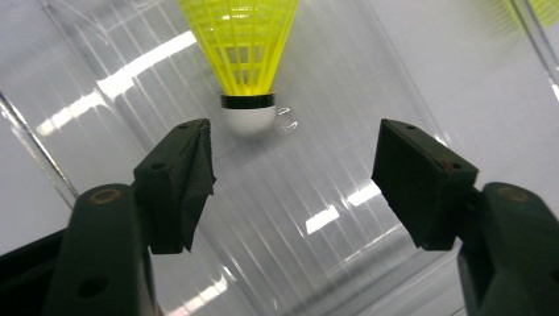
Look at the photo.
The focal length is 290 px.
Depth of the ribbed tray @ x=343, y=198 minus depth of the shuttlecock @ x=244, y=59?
about 4.5 cm
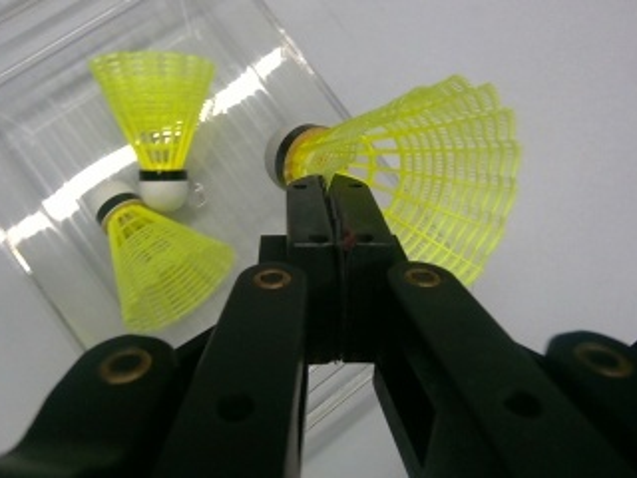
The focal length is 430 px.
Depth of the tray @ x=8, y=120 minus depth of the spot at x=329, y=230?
about 15.3 cm
